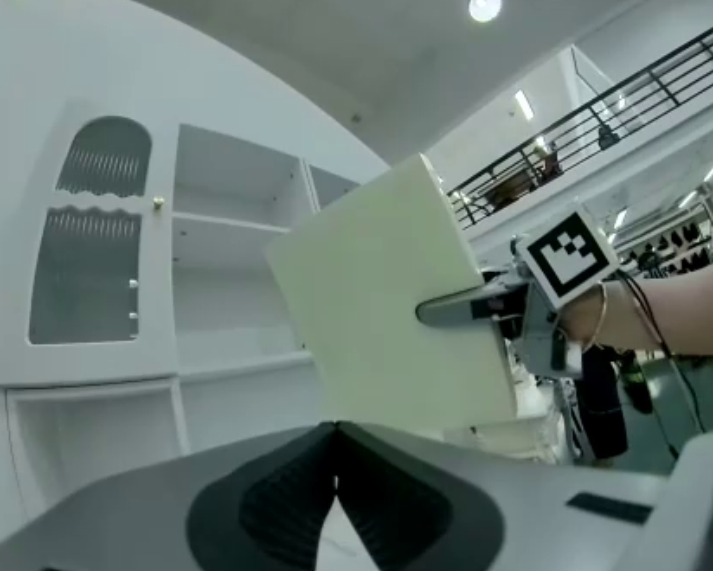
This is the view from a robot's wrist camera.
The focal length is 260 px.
So is pixel (198, 338) further from the camera than 400 millimetres, would you say? Answer: Yes.
Looking at this photo, what's the depth of pixel (364, 128) in mm? A rough figure will do. Answer: 5099 millimetres.
Report the depth value at pixel (416, 461). (in mm) A rough figure will do. Answer: 75 millimetres.
which one closer to camera, pixel (468, 340) or pixel (497, 151)? Answer: Pixel (468, 340).
Quick one: depth of pixel (421, 262) in mm? A rough figure will do. Answer: 285 millimetres.
Calculate the distance from pixel (497, 151) to pixel (364, 128). (in mm) A rough figure will do. Answer: 2747 millimetres.
